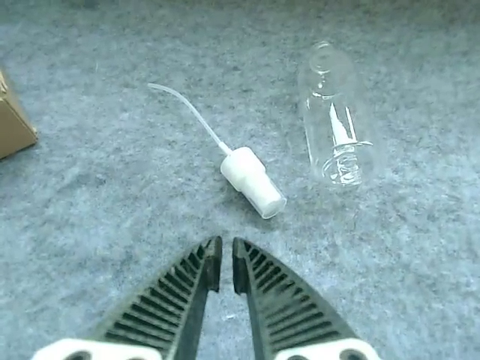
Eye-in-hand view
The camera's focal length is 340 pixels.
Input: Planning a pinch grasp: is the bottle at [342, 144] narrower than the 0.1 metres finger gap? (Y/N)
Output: Y.
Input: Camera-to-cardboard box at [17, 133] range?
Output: 0.220 metres.
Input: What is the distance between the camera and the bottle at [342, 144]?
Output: 0.227 metres.
